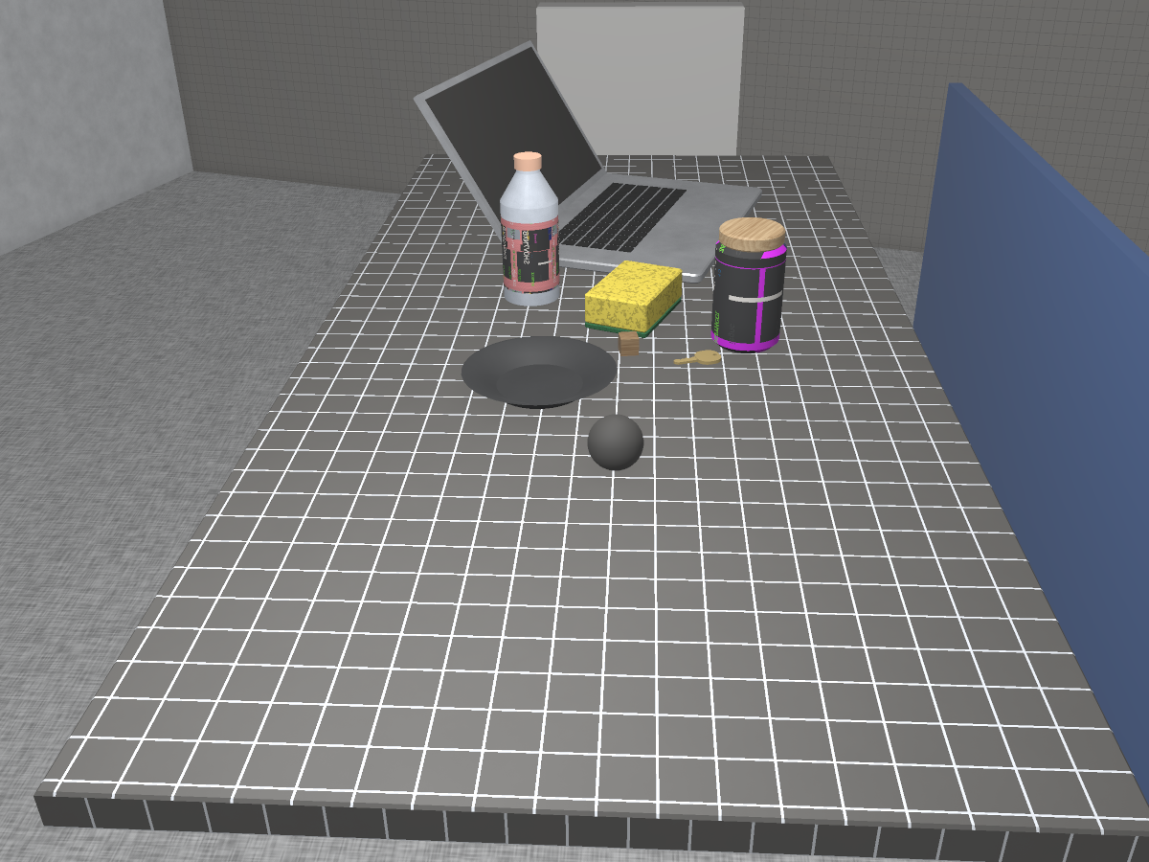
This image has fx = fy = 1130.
From the lens, the jar at (748, 284) is about 1.1 meters away.
The depth of the sponge at (633, 298) is 1.2 meters.
The key at (701, 358) is at a depth of 1.2 meters.
Along the camera's viewing axis, the ball at (615, 442) is 0.9 meters out.
The point at (510, 166) sits 1.5 meters from the camera.
Comparing the point at (767, 346) with the point at (920, 215), the nearer to the camera is the point at (767, 346).
Relative to the camera, the point at (412, 124) is deeper than the point at (909, 835) by 3.2 meters.
